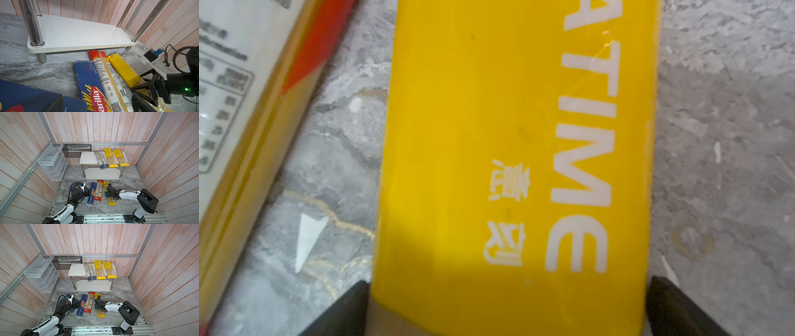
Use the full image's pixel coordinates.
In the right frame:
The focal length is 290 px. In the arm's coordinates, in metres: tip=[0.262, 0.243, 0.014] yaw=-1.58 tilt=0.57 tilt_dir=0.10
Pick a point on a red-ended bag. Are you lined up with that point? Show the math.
Red-ended bag: at (224, 28)
Spot straight below the gripper: (507, 295)
Offset right in the image ≈ -0.078 m
Offset up in the image ≈ 0.075 m
Image right, in the arm's axes = (cos(yaw), sin(yaw)) = (cos(-1.58), sin(-1.58)) = (-0.009, -1.000)
Image up, in the arm's axes = (-sin(yaw), cos(yaw)) = (1.000, -0.009)
Move = offset right · image right + offset up · image up = -0.078 · (-0.009, -1.000) + 0.075 · (1.000, -0.009) = (0.076, 0.077) m
Goal = tip + move = (0.262, 0.243) + (0.076, 0.077) = (0.338, 0.320) m
Distance to move = √(0.076² + 0.077²) = 0.108 m
Lined up (within 0.02 m)? 0.108 ≥ 0.02, so no
